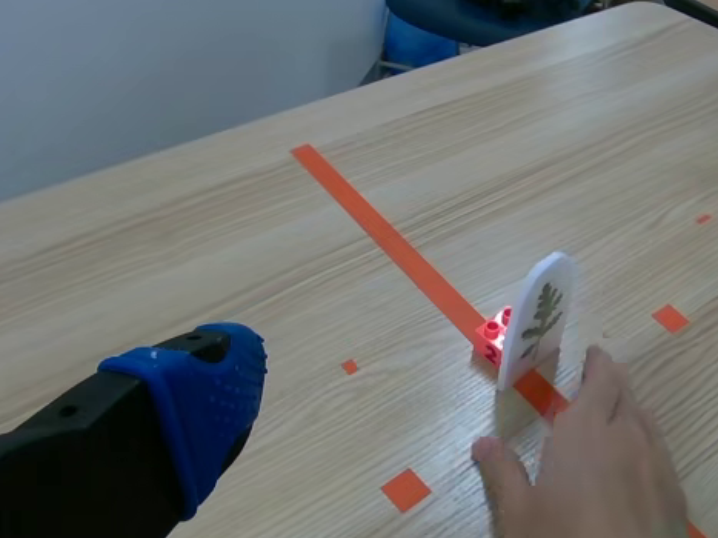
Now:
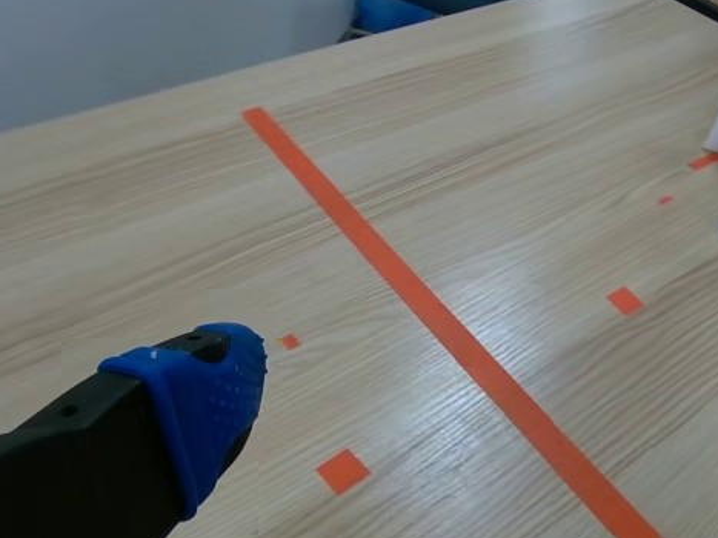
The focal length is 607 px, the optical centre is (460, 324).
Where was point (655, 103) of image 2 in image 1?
[689, 124]
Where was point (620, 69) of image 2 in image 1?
[652, 93]
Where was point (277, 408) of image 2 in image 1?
[340, 430]
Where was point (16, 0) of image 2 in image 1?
[73, 53]
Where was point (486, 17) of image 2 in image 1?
[519, 48]
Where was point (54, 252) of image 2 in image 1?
[127, 288]
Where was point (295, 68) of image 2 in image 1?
[340, 105]
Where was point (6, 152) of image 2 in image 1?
[80, 196]
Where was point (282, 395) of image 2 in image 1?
[344, 418]
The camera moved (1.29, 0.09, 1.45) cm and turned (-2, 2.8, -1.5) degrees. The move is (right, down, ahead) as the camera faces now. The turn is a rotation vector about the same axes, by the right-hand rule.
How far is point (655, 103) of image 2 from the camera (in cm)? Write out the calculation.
Same point in image 1: (689, 124)
Lens distortion: small
Without the rotation = (689, 124) rotated by (2, -2.8, 1.5) degrees = (664, 110)
Parallax in x = 664 − 655 = 9 px, too small to triangulate
Estimated depth ≈ 56.6 cm
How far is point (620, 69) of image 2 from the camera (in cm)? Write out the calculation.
Same point in image 1: (652, 93)
Lens distortion: small
Without the rotation = (652, 93) rotated by (2, -2.8, 1.5) degrees = (628, 77)
Parallax in x = 628 − 620 = 8 px, too small to triangulate
Estimated depth ≈ 59.9 cm
